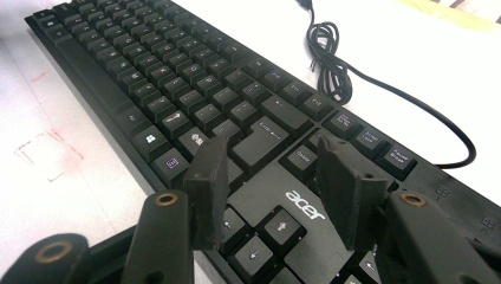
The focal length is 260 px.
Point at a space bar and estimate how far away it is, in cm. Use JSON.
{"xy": [99, 84], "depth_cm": 18.9}
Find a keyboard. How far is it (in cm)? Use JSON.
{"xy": [177, 86], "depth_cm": 18.3}
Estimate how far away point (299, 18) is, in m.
0.291
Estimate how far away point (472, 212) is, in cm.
13.2
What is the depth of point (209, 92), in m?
0.181
